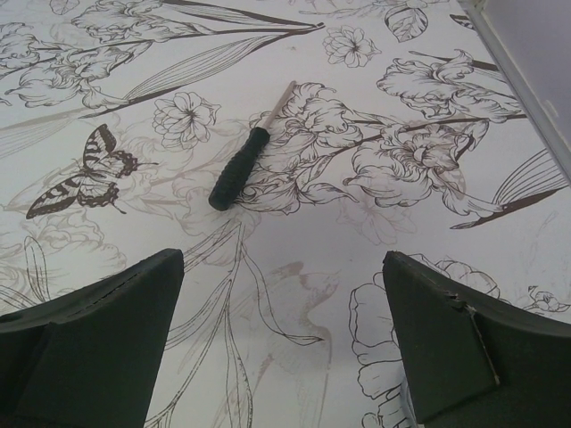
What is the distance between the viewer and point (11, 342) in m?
0.057

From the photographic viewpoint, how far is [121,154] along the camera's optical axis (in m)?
0.267

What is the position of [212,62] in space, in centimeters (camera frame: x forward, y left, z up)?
(32.4, 7.0, 14.2)

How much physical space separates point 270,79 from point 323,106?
0.184ft

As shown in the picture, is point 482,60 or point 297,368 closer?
point 297,368

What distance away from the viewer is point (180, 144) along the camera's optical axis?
27.4 cm

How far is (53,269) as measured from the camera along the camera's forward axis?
219 millimetres

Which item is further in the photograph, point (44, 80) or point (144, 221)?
point (44, 80)

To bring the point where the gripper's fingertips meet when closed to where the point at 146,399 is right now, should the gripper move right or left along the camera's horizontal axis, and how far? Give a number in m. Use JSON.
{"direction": "left", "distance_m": 0.040}

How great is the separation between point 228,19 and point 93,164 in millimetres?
209

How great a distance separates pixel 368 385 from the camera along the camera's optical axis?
19.4cm

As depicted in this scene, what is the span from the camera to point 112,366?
0.090 m

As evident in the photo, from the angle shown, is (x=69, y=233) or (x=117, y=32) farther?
(x=117, y=32)

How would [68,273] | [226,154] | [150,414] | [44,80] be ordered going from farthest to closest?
[44,80] > [226,154] > [68,273] > [150,414]

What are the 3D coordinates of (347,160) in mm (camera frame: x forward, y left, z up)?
(272, -46, 43)

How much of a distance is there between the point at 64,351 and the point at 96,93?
0.950ft

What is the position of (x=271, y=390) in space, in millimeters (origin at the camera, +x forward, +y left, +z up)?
(191, 9, -95)

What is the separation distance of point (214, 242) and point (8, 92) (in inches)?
9.20

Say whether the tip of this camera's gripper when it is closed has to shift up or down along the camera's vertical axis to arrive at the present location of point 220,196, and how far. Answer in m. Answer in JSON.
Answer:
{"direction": "up", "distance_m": 0.031}

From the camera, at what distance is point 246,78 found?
31.4 centimetres

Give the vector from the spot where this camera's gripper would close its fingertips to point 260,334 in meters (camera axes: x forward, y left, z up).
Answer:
(0.056, 0.011, -0.052)

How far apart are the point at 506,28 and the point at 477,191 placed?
222 millimetres

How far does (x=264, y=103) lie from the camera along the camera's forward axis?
299 millimetres

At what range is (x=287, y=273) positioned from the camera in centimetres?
22.5

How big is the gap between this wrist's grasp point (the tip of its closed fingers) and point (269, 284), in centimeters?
7.6

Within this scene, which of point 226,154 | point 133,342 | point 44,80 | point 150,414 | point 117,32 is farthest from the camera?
point 117,32

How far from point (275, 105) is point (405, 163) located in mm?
118
